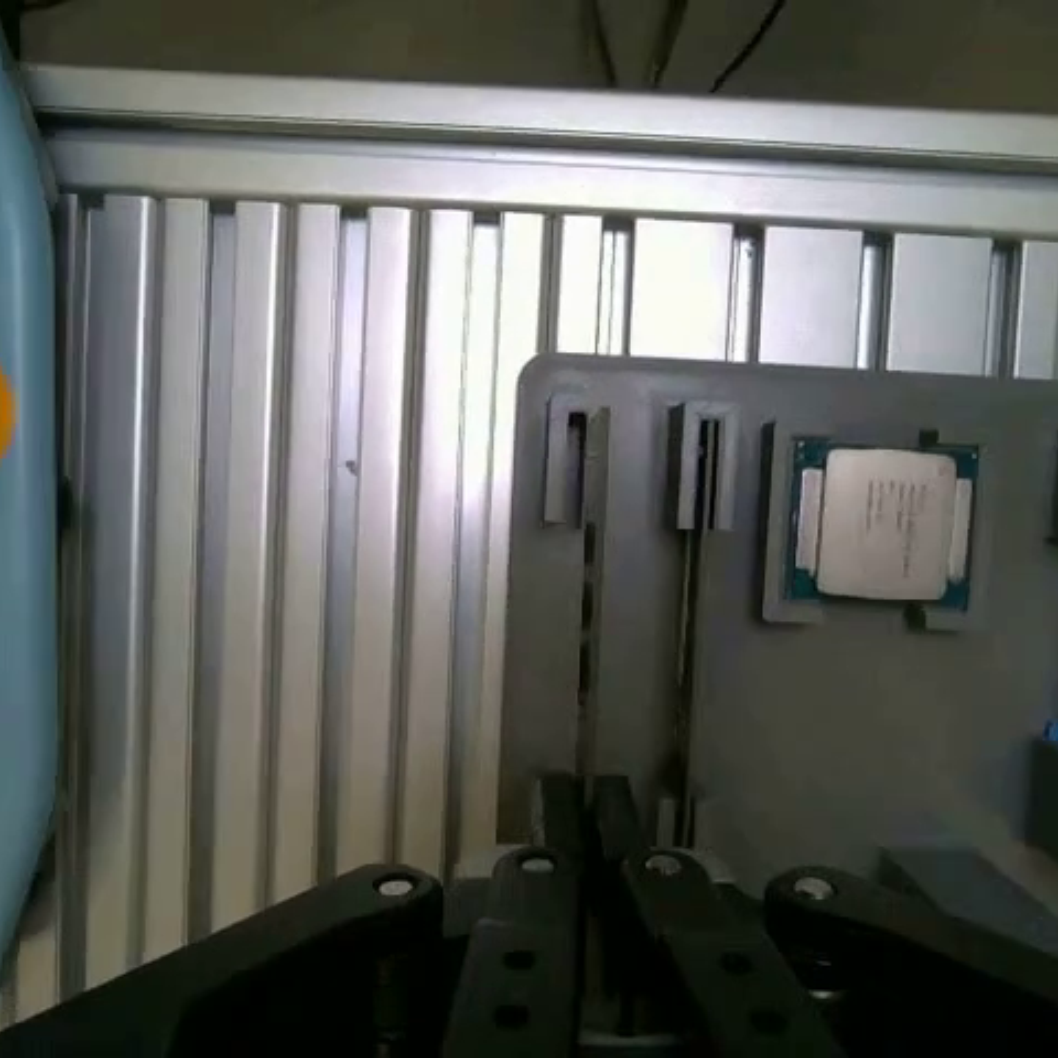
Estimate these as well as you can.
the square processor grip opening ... 2.0 inches
